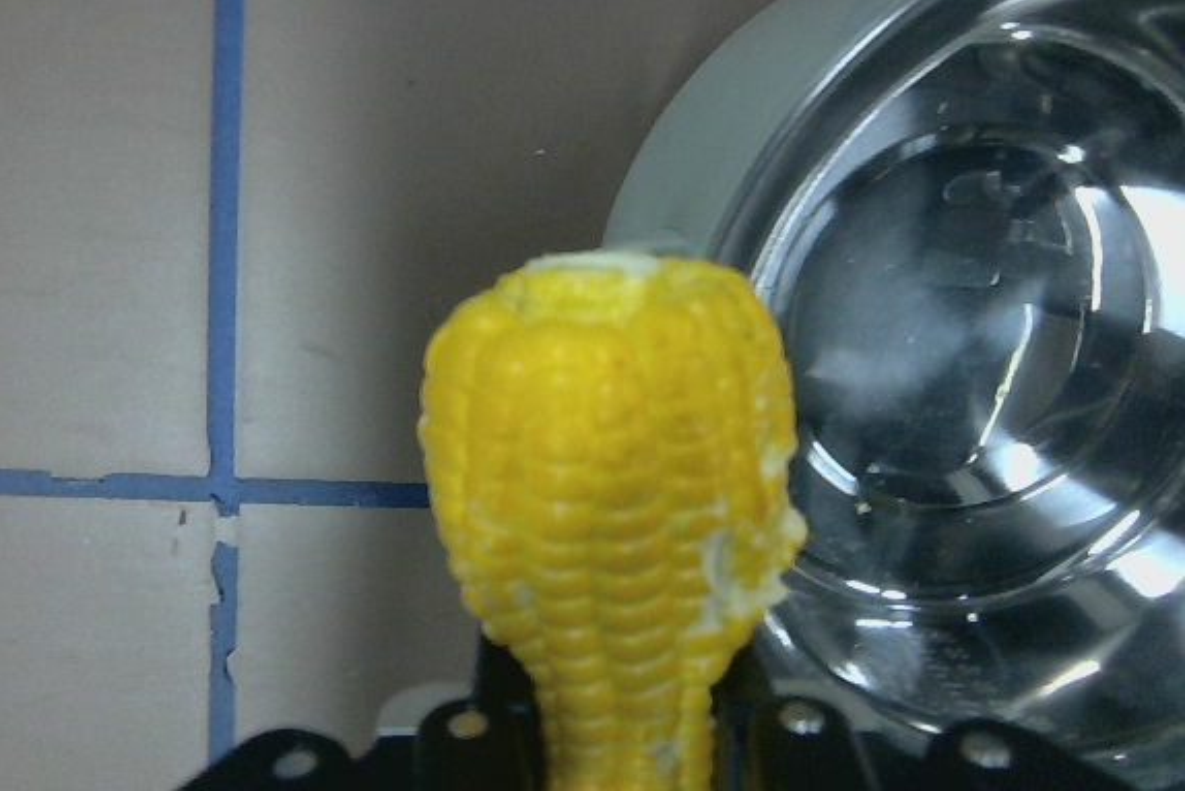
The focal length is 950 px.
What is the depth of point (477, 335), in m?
0.13
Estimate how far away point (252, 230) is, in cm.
34.4
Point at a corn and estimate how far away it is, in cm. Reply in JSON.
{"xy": [610, 420], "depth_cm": 12.1}
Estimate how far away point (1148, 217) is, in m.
0.31
